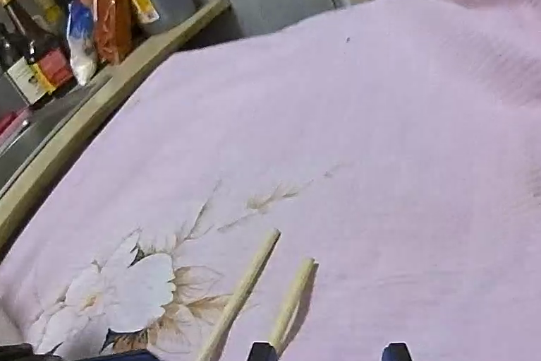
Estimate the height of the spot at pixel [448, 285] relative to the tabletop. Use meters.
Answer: The spot at pixel [448, 285] is 0.000 meters above the tabletop.
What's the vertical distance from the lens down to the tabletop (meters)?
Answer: The camera is 0.127 meters above the tabletop.
